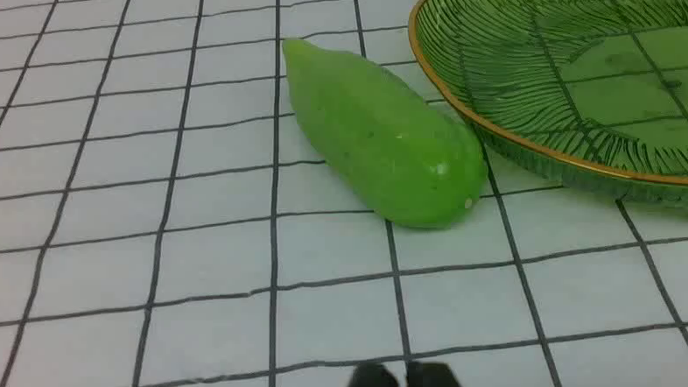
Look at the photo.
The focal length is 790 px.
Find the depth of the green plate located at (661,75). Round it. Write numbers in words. Thirty-nine centimetres.
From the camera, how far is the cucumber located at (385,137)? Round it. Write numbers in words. Thirty-one centimetres.
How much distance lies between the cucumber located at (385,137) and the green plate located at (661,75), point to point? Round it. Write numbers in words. Seventeen centimetres.
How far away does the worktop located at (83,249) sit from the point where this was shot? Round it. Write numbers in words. Thirty-three centimetres.
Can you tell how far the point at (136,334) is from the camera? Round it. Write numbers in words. Twenty-nine centimetres.
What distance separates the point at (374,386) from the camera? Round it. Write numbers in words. Ten centimetres.
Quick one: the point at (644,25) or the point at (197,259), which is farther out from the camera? The point at (644,25).
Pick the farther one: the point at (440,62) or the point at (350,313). The point at (440,62).
